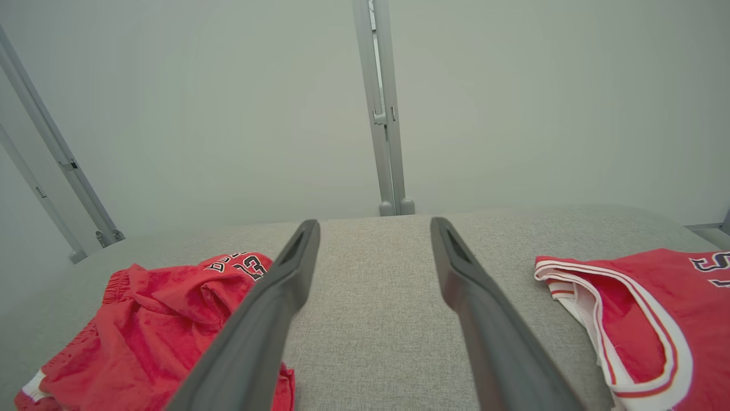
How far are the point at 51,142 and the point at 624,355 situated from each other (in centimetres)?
129.6

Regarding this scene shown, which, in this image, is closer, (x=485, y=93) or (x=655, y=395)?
(x=655, y=395)

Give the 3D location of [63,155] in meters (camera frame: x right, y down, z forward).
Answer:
(-0.913, -0.155, 0.806)

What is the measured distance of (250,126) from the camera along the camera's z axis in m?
0.748

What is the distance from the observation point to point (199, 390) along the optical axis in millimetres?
52

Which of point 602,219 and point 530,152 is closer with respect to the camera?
point 602,219

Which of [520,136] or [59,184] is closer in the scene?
[520,136]

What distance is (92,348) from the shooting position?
0.833ft

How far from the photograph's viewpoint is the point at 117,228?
0.943 m

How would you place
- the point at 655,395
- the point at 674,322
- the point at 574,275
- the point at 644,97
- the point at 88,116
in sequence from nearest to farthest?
1. the point at 655,395
2. the point at 674,322
3. the point at 574,275
4. the point at 644,97
5. the point at 88,116

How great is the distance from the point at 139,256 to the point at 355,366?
46.6cm

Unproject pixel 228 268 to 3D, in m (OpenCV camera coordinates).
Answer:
(-0.132, 0.060, 0.271)

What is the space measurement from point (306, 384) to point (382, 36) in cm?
67.4

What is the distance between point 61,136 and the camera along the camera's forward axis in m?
0.808

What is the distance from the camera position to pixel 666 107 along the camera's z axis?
2.024 ft

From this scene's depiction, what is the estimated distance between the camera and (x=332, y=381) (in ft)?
0.757

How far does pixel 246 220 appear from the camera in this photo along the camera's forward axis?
0.877 meters

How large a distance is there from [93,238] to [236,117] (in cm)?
65.6

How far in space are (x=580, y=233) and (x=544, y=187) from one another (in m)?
0.431

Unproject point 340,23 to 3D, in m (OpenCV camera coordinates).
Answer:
(-0.056, -0.414, 0.627)

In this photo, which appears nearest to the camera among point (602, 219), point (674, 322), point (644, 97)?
point (674, 322)

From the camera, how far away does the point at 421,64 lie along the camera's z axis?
25.62 inches

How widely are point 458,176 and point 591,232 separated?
1.355 feet
